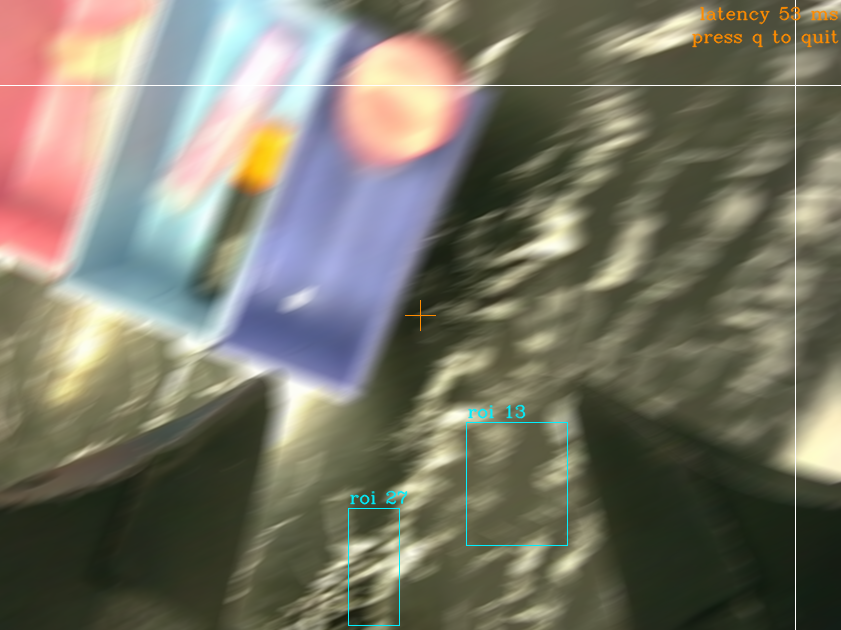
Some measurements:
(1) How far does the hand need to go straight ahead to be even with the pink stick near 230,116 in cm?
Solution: 19.3 cm
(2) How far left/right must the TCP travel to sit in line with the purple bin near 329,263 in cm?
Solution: left by 5.9 cm
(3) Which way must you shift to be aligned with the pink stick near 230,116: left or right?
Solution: left
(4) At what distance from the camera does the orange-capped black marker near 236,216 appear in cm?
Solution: 31.1 cm
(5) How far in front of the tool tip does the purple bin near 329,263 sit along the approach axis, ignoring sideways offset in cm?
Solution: 15.6 cm
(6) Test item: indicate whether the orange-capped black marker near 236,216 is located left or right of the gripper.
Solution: left
